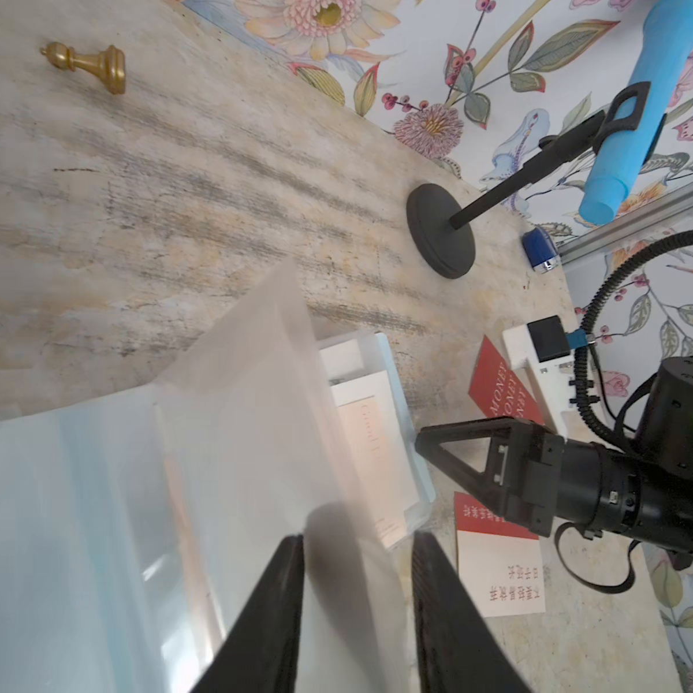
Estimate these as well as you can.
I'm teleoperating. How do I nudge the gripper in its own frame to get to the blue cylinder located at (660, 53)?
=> Right 241 mm, up 138 mm and forward 312 mm.
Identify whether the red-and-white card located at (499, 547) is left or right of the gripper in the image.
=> Right.
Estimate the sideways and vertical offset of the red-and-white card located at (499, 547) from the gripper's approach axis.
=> Right 134 mm and down 252 mm.
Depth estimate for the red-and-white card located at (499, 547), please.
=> 377 mm.
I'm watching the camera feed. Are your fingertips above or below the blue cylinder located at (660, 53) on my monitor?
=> Below.
